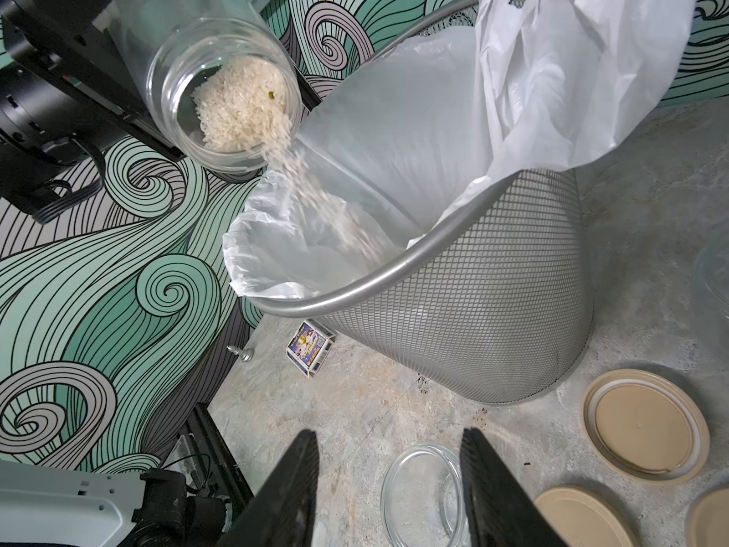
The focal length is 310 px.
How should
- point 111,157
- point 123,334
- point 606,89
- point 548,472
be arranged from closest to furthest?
point 606,89 < point 548,472 < point 111,157 < point 123,334

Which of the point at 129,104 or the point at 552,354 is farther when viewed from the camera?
the point at 552,354

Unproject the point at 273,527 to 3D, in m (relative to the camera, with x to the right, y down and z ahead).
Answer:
(-0.020, 0.052, 0.069)

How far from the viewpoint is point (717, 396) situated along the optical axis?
233 mm

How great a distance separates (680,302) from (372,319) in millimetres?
320

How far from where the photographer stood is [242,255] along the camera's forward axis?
233 millimetres

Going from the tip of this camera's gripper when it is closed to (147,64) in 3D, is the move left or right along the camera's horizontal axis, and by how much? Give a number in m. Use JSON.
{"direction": "left", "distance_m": 0.126}

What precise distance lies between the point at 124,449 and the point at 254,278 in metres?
0.770

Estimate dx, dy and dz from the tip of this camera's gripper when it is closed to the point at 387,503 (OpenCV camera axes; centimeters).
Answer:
(2.1, 19.9, 26.2)

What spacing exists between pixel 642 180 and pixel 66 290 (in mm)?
943

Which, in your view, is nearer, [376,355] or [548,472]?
[548,472]

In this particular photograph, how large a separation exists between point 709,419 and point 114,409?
3.102 ft

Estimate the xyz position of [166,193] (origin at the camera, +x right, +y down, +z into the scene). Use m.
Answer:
(-0.415, -0.158, 0.676)

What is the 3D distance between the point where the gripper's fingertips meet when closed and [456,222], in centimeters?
7.9

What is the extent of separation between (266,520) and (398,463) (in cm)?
35.1

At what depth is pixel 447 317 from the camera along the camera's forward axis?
174 millimetres

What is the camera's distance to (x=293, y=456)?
0.281ft

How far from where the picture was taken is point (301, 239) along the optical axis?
0.275 m

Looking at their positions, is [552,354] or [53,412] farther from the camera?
[53,412]

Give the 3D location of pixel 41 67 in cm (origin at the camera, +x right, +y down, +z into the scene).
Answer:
(-17.9, -10.6, 18.2)

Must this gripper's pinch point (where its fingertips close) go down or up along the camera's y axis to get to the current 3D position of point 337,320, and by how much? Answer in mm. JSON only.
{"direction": "up", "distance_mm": 24}

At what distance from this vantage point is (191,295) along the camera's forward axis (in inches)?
29.25

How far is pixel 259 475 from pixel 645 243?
618mm

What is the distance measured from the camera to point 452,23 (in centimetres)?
25.7

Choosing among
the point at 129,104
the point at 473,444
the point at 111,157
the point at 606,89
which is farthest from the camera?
the point at 111,157

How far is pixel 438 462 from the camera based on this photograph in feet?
1.131

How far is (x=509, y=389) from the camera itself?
0.933ft
